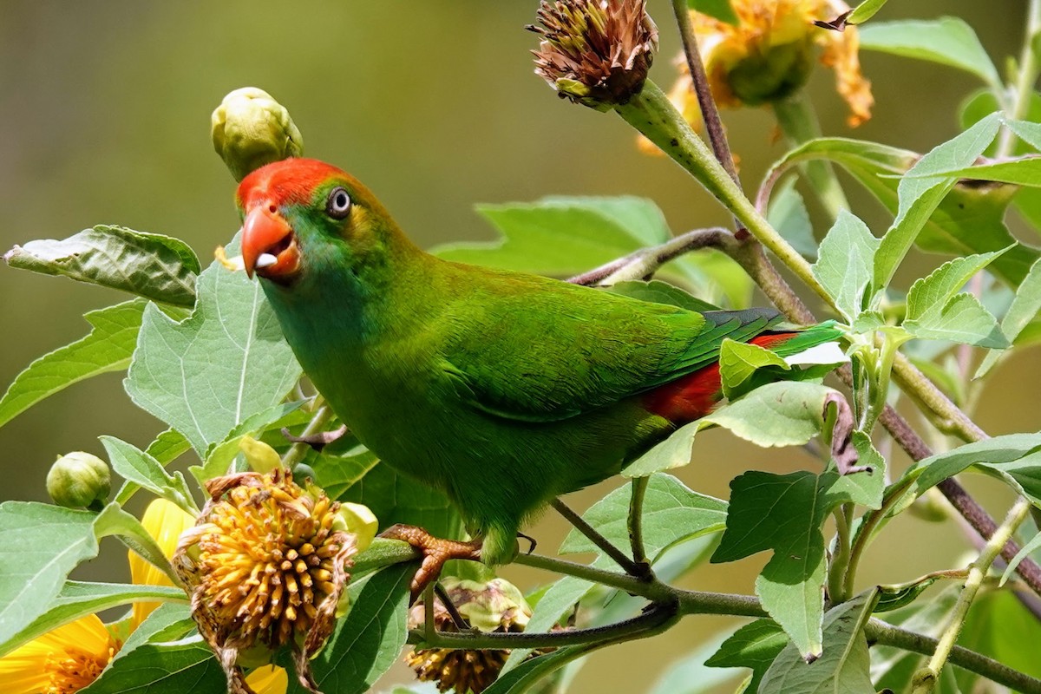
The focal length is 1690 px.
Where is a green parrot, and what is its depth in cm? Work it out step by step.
Pixel: (478, 354)
Endpoints: (245, 262), (673, 428)
Size in the image = √((673 − 245)² + (428 − 262)²) = 459 px
Real size ≈ 9.3 cm
Depth = focal length × real size / size in the image = 1690 × 9.3 / 459 = 34.2 cm
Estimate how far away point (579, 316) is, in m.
0.354
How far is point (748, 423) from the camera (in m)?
0.271
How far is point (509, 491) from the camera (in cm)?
33.5
